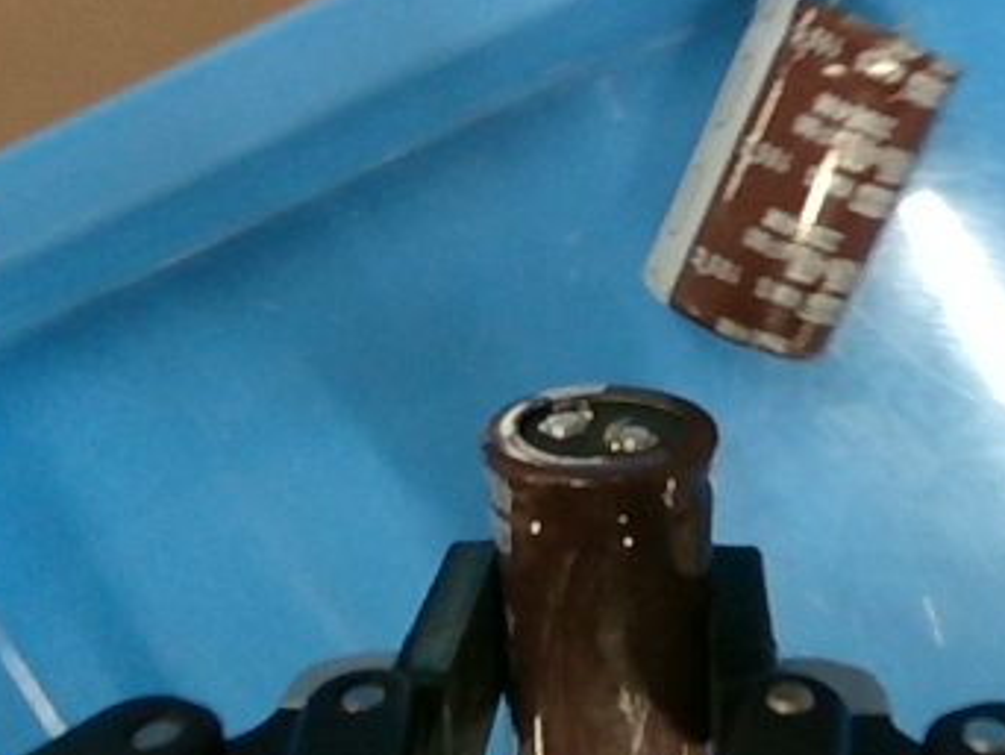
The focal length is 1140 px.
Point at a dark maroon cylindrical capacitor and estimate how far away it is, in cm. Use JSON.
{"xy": [595, 468], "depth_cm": 12.8}
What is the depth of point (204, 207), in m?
0.16
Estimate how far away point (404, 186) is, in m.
0.18
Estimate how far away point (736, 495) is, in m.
0.19
